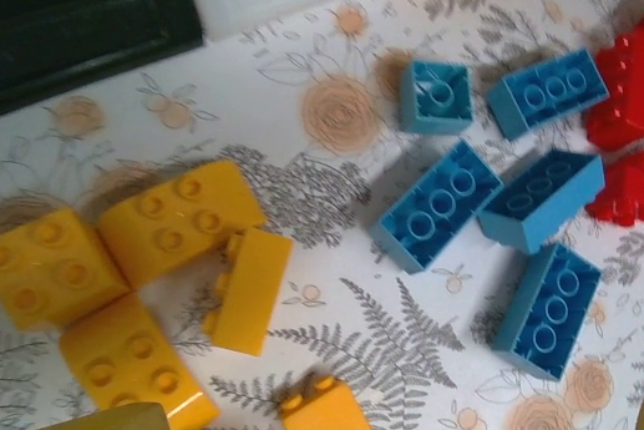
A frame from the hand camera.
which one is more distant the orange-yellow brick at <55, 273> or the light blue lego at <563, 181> The light blue lego.
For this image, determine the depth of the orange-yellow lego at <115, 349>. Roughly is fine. Roughly 18 cm.
